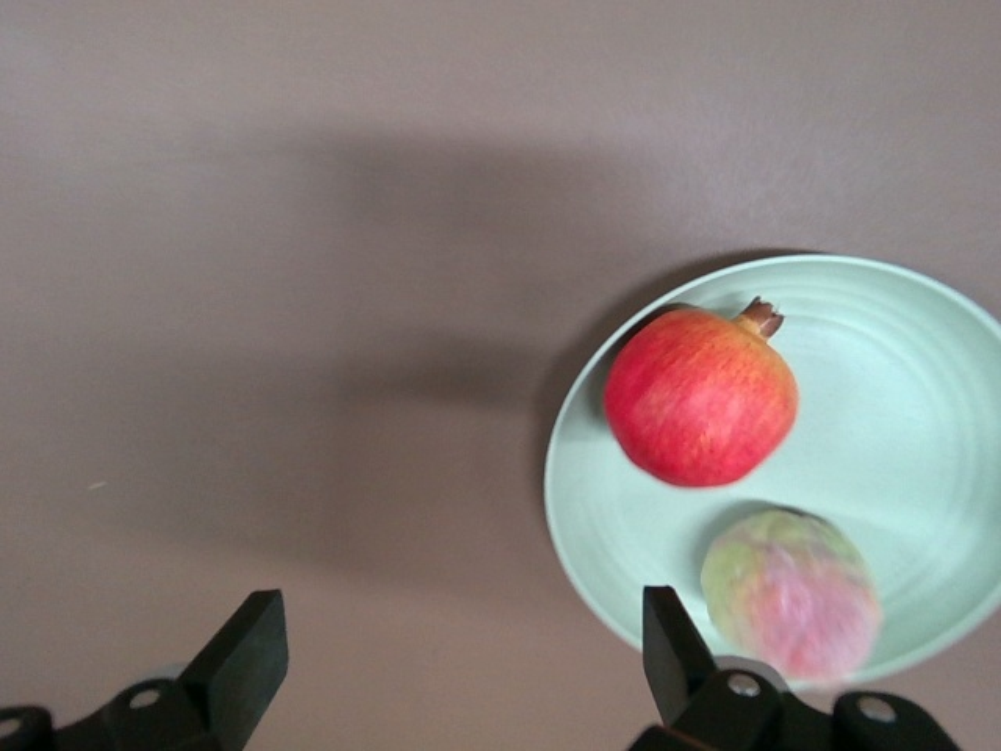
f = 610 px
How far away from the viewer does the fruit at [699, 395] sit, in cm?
23.8 cm
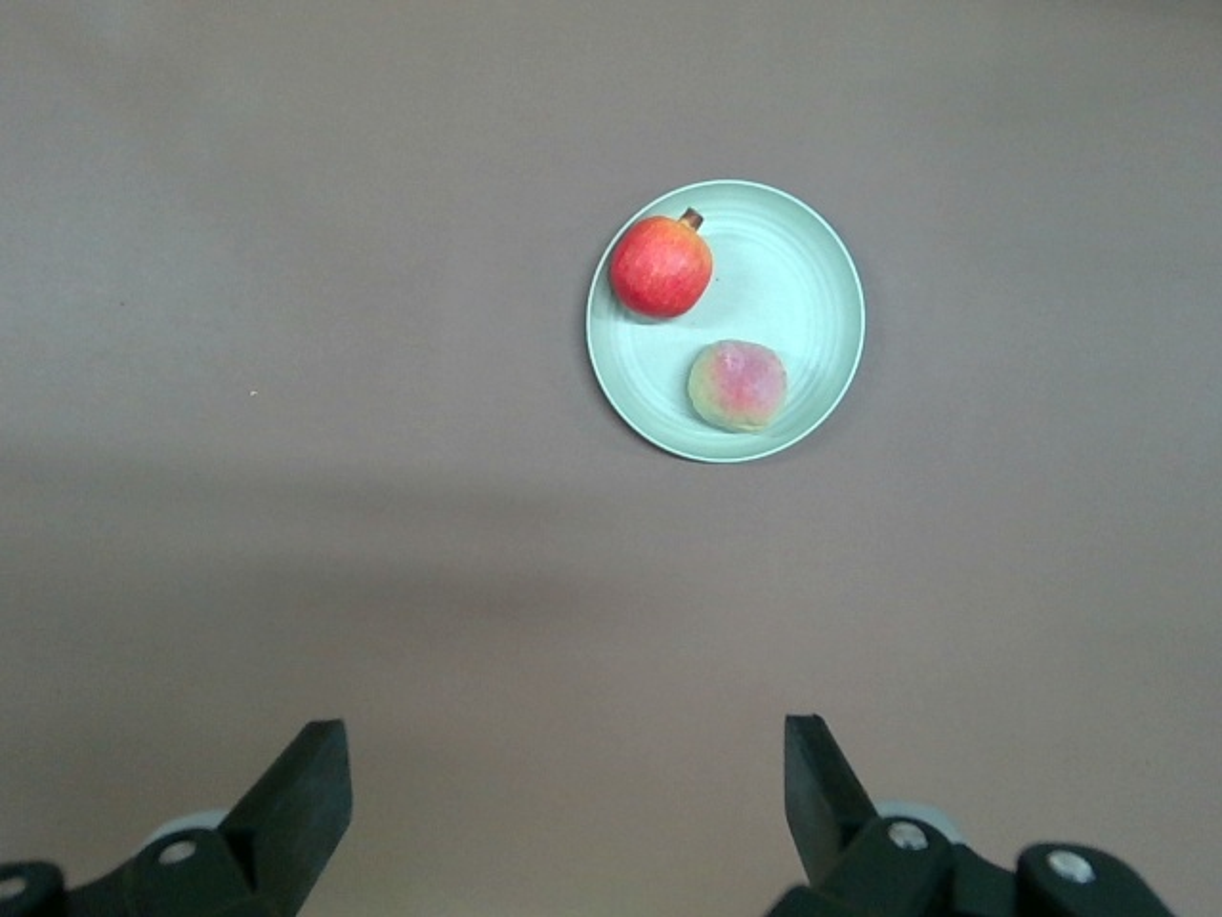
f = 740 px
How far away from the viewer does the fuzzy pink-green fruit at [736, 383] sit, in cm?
55.3 cm
